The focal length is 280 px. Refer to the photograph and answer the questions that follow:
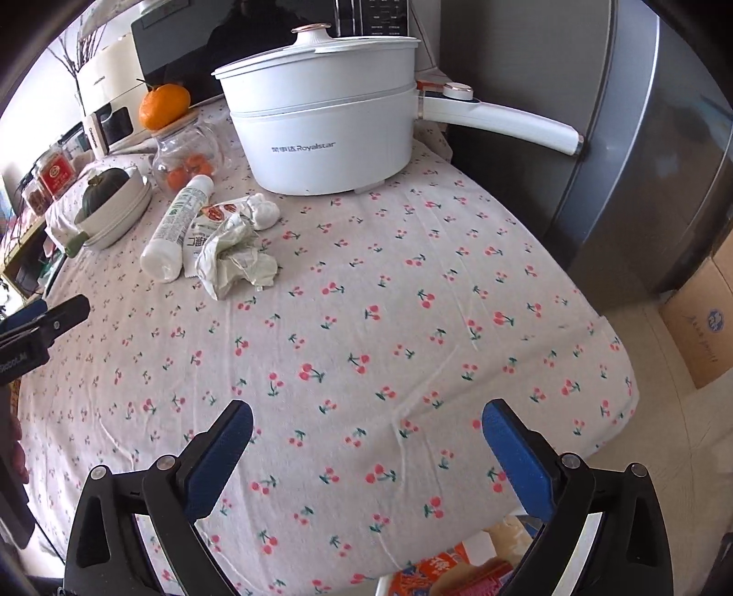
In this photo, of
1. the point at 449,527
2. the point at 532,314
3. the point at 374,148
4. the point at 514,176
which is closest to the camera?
the point at 449,527

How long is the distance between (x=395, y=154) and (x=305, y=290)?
186mm

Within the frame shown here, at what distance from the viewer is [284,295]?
232 mm

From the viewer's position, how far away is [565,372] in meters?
0.176

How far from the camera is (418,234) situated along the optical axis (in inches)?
10.20

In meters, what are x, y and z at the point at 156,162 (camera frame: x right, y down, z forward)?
(-0.326, -0.248, 0.290)

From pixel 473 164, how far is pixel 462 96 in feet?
1.127

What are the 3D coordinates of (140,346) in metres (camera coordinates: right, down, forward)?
(-0.226, 0.024, 0.212)

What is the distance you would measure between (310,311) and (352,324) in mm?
37

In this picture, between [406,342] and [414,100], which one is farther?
[414,100]

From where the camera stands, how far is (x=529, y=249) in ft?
0.796

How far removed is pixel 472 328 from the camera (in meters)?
0.204

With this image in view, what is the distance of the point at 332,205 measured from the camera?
29.0cm

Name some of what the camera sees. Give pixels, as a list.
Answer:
- carton (430,573)
- grey fridge (641,161)

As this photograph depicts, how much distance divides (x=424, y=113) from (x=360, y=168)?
4.10 inches

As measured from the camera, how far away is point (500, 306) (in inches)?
8.35

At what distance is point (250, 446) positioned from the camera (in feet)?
0.554

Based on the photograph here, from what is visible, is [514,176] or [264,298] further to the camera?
[514,176]
